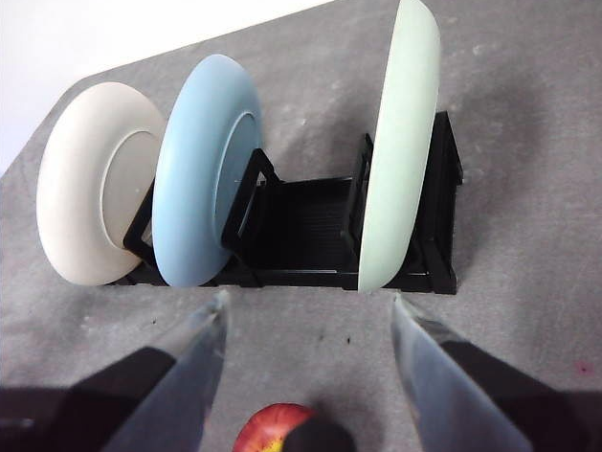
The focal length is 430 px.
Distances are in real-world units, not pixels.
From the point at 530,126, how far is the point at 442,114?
10.7 cm

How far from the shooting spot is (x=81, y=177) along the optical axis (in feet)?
1.189

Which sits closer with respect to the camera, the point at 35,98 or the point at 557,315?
the point at 557,315

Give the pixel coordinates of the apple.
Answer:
(279, 426)

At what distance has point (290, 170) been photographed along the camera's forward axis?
488 mm

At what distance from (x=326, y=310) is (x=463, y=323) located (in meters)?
0.111

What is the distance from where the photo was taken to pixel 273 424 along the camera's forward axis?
0.267 m

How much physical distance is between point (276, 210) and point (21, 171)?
60.6 cm

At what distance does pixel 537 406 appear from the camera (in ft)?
0.209

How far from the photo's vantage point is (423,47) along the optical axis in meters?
0.219

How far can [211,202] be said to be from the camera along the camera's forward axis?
0.314 m

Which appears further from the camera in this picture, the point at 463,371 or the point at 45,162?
the point at 45,162

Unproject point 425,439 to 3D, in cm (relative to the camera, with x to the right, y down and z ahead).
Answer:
(3.0, 5.2, 10.5)

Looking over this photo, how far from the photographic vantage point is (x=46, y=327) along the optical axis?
0.521 m

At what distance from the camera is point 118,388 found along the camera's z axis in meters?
0.079

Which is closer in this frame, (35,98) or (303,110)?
(303,110)

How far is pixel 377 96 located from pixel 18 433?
0.487m

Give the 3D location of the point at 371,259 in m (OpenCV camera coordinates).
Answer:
(0.039, 0.019, 0.236)
